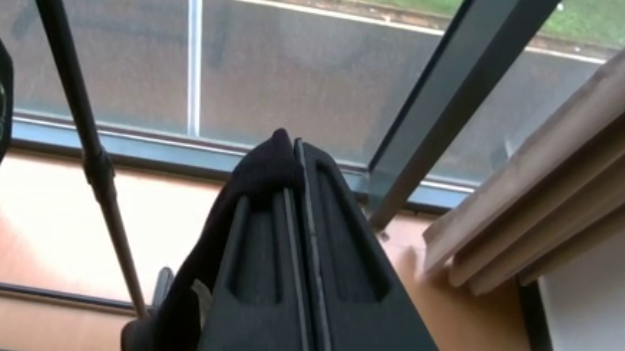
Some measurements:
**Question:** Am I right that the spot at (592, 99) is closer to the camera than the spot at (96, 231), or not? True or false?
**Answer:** true

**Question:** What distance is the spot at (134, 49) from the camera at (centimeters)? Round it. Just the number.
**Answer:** 119

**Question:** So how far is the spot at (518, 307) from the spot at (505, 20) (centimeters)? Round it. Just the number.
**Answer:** 93

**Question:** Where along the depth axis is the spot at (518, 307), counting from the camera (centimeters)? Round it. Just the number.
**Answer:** 146

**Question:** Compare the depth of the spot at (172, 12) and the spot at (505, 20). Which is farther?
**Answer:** spot at (172, 12)

